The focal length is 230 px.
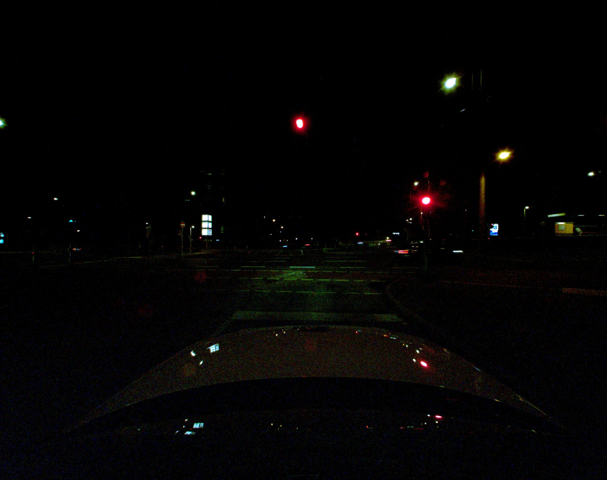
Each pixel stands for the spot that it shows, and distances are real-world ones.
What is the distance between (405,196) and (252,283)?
49.4 metres

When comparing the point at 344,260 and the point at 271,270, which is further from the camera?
the point at 344,260

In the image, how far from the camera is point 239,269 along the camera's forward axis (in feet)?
40.4

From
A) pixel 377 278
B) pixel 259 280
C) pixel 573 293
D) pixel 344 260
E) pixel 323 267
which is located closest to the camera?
pixel 573 293

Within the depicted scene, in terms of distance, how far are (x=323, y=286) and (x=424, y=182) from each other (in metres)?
5.52

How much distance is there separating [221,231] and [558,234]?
63.8 m

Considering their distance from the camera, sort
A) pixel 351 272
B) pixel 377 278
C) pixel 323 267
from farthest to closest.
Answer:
pixel 323 267, pixel 351 272, pixel 377 278

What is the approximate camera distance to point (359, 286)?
7.76 m

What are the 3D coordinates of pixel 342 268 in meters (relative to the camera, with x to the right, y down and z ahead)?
(1.95, 1.65, 12.81)

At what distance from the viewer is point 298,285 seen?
307 inches

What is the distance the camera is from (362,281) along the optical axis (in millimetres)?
8722

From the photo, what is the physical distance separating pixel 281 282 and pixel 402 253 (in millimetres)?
9279

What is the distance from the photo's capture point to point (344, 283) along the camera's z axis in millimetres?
8297

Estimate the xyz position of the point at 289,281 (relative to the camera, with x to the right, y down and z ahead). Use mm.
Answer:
(-709, 1620, 8724)

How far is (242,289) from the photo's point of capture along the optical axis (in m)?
7.12

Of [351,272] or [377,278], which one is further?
[351,272]

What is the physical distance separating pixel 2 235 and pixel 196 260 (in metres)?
72.6

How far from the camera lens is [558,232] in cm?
3182

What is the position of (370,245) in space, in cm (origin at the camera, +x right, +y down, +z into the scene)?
(900, 97, 3256)

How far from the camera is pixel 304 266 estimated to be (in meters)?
13.9

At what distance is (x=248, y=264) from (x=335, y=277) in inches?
288

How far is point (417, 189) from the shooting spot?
49.7 m

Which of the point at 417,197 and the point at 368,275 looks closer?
the point at 368,275
